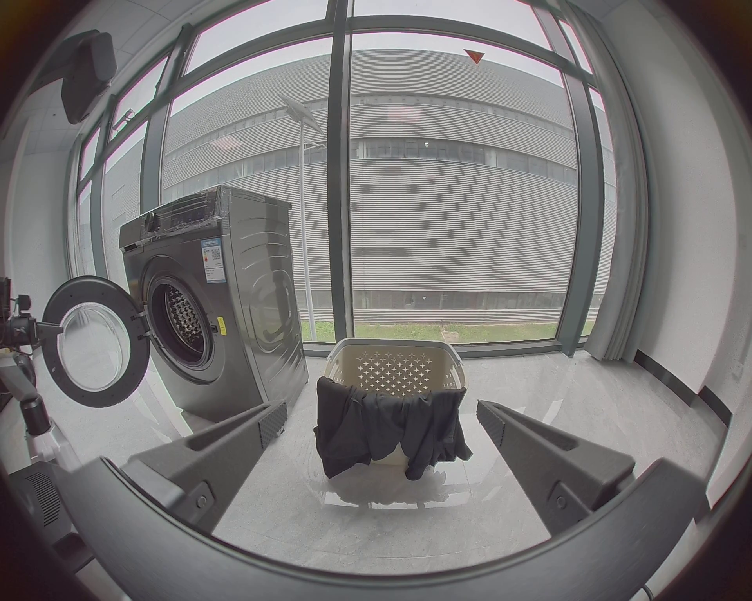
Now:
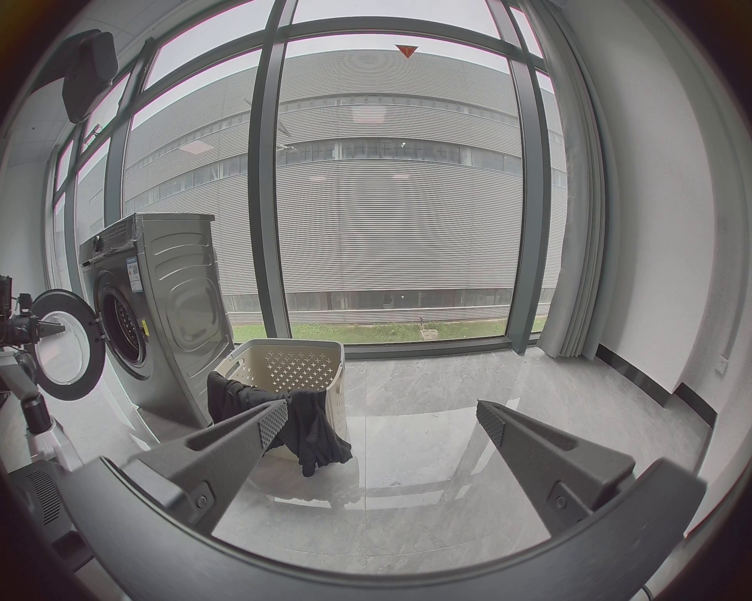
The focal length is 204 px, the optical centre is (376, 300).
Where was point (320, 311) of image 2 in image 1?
[388, 310]
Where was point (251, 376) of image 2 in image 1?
[342, 378]
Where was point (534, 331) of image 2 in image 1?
[583, 335]
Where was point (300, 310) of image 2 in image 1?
[367, 308]
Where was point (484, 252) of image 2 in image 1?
[544, 258]
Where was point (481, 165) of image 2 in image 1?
[544, 175]
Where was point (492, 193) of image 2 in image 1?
[553, 202]
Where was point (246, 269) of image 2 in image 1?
[312, 264]
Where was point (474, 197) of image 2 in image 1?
[538, 205]
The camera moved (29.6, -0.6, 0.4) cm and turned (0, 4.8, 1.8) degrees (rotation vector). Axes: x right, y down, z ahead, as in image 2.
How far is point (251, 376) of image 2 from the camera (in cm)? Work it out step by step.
In image 1: (342, 378)
Lens distortion: too large to triangulate
Estimated depth ≈ 65.1 cm
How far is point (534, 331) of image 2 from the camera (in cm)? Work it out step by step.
In image 1: (583, 335)
Lens distortion: too large to triangulate
Estimated depth ≈ 121.8 cm
